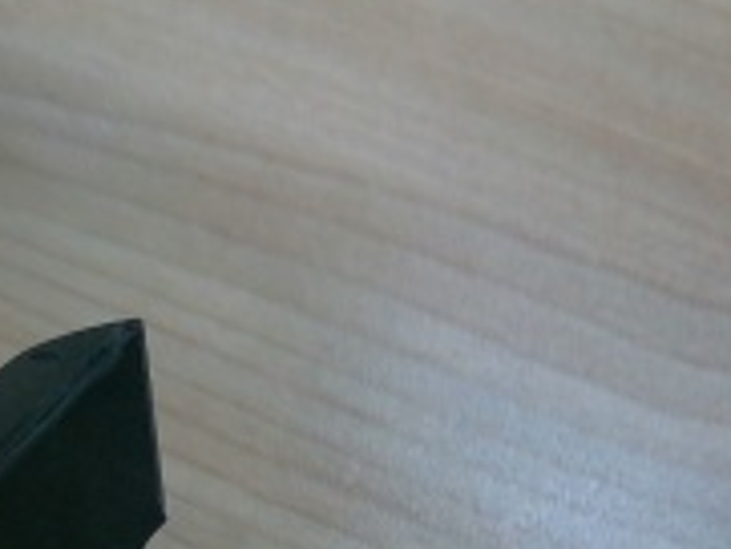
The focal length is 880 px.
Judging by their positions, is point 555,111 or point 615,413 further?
point 555,111

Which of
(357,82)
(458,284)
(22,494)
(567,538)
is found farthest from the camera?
(357,82)

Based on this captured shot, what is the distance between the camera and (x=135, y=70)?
6.86 inches

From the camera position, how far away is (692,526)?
119mm

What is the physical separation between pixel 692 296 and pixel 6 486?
0.338ft

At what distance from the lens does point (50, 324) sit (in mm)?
152

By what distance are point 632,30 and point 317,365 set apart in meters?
0.09

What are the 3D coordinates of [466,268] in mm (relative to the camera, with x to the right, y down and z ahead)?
(17, -1, 143)

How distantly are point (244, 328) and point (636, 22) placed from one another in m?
0.09

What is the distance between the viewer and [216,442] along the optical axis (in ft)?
0.45

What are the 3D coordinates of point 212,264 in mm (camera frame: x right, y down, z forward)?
(-25, -2, 152)

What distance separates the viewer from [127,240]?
6.17 inches

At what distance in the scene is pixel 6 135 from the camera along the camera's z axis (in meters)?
0.17

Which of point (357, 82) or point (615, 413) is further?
point (357, 82)

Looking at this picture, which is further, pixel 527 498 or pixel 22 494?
pixel 527 498

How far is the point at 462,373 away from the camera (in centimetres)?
13.5

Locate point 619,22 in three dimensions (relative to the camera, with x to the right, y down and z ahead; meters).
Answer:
(0.048, -0.047, 0.161)

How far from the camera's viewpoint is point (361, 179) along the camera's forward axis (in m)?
0.15

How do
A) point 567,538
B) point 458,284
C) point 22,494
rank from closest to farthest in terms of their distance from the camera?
point 22,494, point 567,538, point 458,284

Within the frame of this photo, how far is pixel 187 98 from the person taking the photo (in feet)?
0.55

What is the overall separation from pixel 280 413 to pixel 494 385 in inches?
1.31

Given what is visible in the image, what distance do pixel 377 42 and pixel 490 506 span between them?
0.295ft

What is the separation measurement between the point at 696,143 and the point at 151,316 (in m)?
0.10
